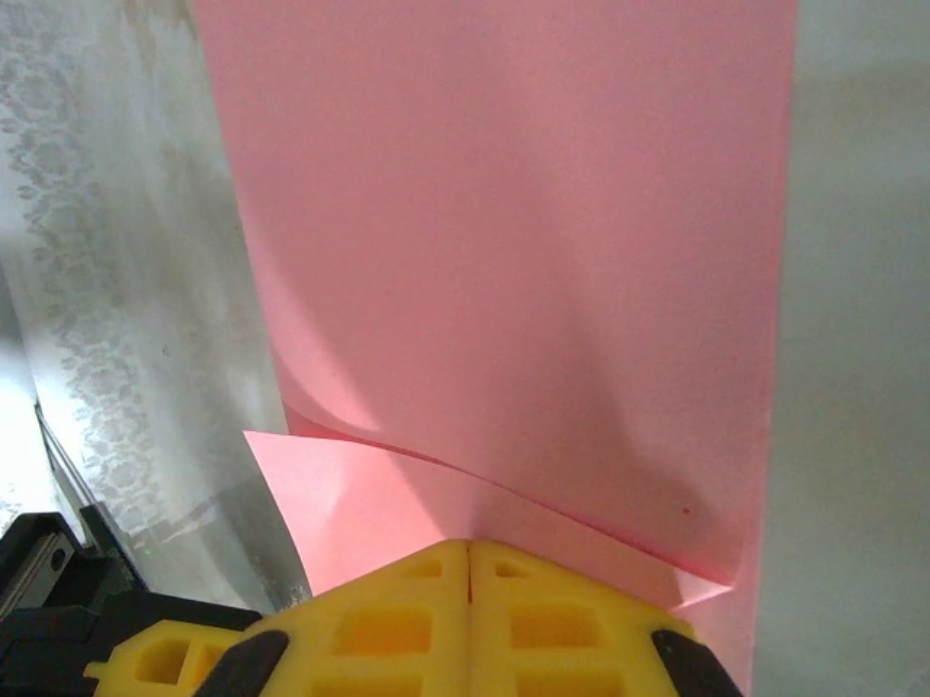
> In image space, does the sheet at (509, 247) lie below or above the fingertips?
above
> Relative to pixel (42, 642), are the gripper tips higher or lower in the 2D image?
higher
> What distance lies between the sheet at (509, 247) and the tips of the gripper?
2.1in
